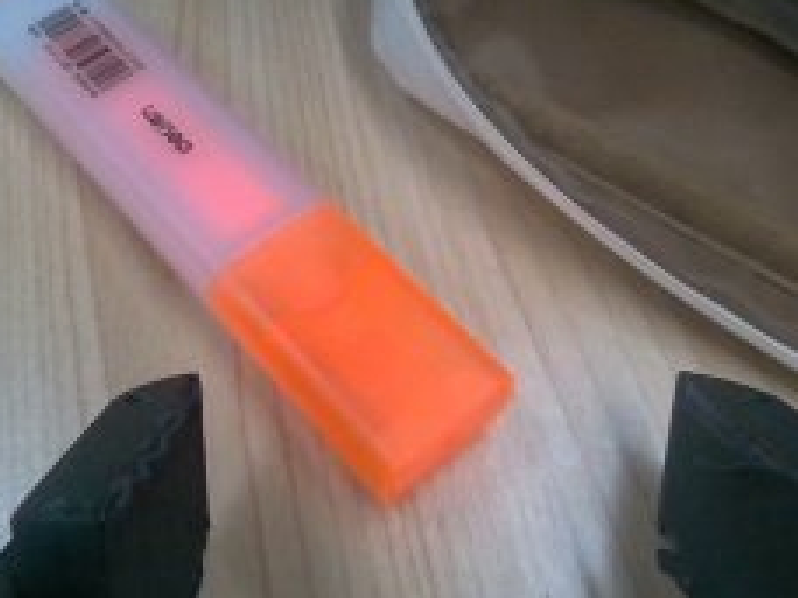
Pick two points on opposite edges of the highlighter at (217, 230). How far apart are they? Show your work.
Physical span: about 2.4 cm
Opposite edges: (177, 271), (286, 162)
Span in pixels = sqrt((286 - 177)^2 + (271 - 162)^2) = 154 px
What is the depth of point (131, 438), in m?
0.076
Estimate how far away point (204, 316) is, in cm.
12.3
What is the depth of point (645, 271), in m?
0.120
